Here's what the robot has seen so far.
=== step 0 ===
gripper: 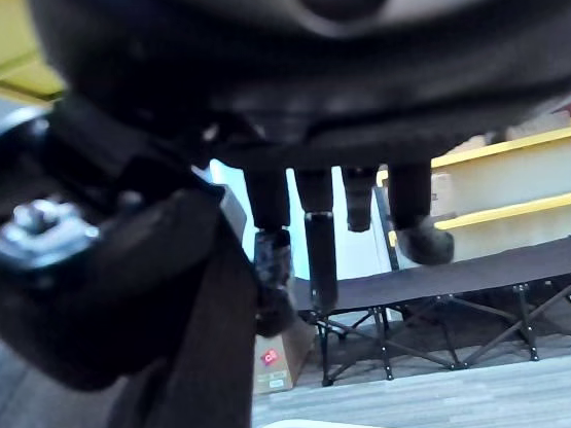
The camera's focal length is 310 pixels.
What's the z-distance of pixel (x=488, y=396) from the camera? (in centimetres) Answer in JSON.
{"result_cm": 113.6}
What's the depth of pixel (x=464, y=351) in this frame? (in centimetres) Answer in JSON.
{"result_cm": 146.4}
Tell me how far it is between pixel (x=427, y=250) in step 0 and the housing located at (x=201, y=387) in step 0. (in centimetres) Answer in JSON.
{"result_cm": 8.3}
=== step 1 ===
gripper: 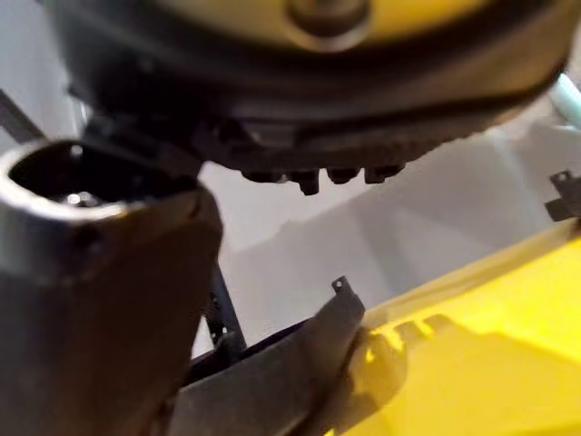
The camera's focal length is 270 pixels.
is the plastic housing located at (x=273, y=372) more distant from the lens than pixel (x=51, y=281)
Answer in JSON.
{"result": true}
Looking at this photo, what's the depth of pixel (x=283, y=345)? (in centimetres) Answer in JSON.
{"result_cm": 9.1}
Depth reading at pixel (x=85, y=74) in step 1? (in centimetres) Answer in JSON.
{"result_cm": 4.9}
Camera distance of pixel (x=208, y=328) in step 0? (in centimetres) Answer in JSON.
{"result_cm": 7.3}
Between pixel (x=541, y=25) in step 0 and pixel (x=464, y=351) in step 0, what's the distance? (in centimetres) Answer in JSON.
{"result_cm": 179.9}
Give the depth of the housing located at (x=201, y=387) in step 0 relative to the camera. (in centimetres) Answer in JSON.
{"result_cm": 7.2}
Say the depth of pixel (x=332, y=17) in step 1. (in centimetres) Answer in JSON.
{"result_cm": 4.2}
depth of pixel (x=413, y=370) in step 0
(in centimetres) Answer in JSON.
{"result_cm": 141.9}
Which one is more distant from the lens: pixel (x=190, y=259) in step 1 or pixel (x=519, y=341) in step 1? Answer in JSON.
{"result": "pixel (x=519, y=341) in step 1"}
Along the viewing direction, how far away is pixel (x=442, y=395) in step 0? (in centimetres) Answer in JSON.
{"result_cm": 120.8}
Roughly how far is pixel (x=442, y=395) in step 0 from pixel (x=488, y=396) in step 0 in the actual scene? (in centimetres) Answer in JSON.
{"result_cm": 16.4}
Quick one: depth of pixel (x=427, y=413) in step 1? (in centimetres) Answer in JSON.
{"result_cm": 10.3}
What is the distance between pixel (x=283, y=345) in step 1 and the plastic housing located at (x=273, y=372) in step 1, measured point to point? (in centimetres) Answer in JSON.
{"result_cm": 1.0}
